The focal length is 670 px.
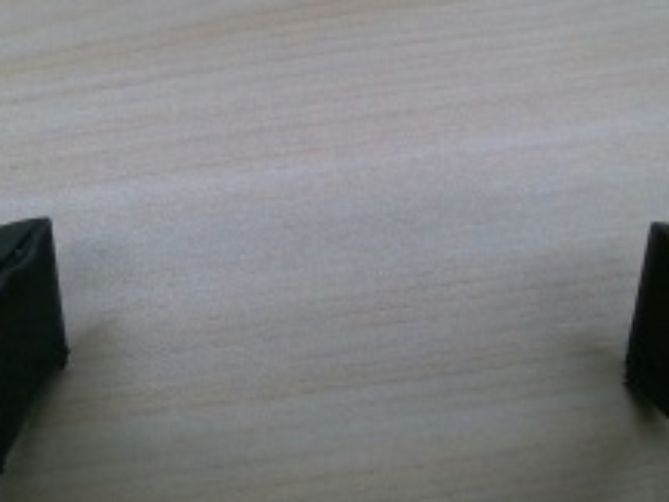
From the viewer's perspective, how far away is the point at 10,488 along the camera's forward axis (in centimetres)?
9.1

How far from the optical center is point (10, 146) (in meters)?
0.115

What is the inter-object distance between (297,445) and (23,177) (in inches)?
2.57

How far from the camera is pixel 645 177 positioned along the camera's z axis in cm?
11.8

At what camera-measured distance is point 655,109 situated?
4.91 inches

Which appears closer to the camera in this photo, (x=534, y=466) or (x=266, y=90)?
(x=534, y=466)

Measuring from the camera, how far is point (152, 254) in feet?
0.352

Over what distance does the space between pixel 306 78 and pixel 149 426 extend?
6.8cm

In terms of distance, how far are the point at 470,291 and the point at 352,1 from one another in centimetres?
6.4

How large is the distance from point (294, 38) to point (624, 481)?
0.093m

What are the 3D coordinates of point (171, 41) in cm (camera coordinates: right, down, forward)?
(-3.2, -4.1, 12.7)

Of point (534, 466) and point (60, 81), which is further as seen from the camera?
point (60, 81)

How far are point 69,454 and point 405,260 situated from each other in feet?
0.191

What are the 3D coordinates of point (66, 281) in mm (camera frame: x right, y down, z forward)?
(-43, 5, 105)

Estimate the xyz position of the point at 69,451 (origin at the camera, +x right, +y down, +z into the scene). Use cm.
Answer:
(-3.8, 2.8, 9.4)

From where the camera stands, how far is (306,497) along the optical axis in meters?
0.093

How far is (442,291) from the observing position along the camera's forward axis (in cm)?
10.7

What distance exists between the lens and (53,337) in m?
0.086

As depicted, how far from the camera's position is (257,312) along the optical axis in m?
0.104

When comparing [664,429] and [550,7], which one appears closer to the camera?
[664,429]
